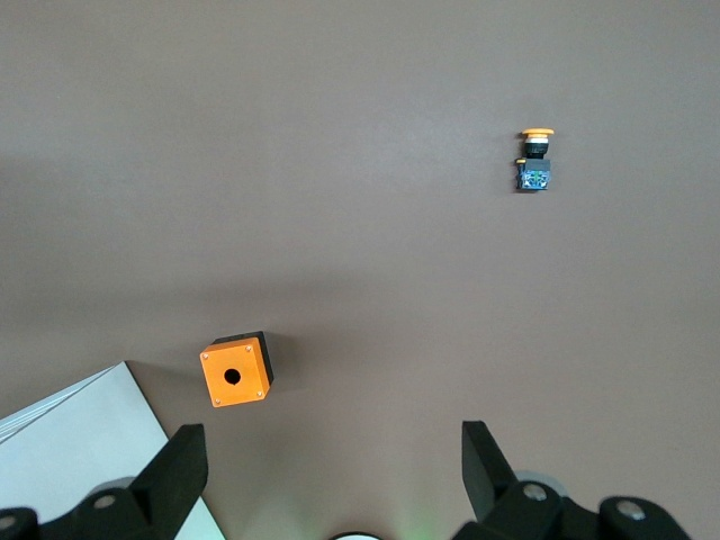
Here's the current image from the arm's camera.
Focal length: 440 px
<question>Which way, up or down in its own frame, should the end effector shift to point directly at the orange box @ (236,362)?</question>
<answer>Down.</answer>
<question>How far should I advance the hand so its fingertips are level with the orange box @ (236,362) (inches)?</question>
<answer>15.7 inches.</answer>
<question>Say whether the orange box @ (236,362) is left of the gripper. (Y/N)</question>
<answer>Y.</answer>
